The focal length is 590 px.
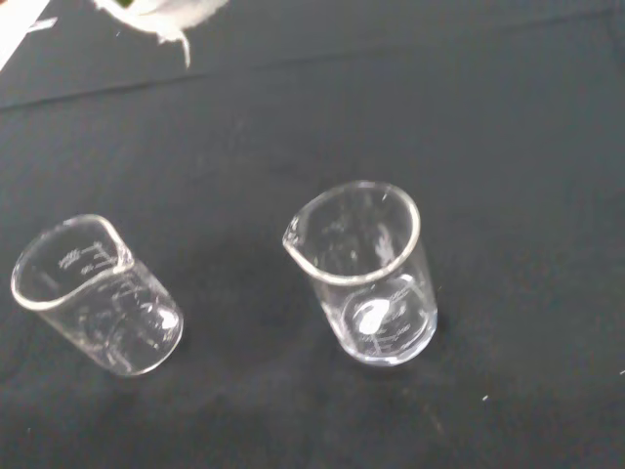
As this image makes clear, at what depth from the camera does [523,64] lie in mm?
501

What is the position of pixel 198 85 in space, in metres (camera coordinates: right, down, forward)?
(-0.119, -0.153, 0.611)

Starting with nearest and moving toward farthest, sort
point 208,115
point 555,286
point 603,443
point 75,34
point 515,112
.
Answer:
point 603,443
point 555,286
point 515,112
point 208,115
point 75,34

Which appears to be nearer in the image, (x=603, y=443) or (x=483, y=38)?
(x=603, y=443)

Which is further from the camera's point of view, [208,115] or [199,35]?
[199,35]

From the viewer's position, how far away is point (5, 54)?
77.1 cm

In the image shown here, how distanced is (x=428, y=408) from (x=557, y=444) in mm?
67

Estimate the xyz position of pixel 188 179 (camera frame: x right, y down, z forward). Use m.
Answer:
(-0.110, -0.049, 0.521)

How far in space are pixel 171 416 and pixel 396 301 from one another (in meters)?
0.167

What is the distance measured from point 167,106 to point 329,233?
330 millimetres

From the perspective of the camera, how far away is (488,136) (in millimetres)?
458

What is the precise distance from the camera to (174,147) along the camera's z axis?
1.825ft

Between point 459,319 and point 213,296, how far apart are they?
17.4 cm

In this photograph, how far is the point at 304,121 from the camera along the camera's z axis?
529mm

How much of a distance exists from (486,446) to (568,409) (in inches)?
1.85

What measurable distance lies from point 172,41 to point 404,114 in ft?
1.052

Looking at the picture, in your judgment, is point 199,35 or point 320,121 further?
point 199,35

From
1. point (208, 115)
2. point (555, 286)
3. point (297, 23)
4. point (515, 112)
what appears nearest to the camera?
point (555, 286)

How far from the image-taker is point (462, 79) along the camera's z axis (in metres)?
0.509

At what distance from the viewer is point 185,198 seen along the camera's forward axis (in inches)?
19.90

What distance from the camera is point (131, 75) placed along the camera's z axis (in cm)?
65.5

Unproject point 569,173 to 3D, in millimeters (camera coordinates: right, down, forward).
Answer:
(176, -43, 416)

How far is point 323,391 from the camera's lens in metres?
0.359
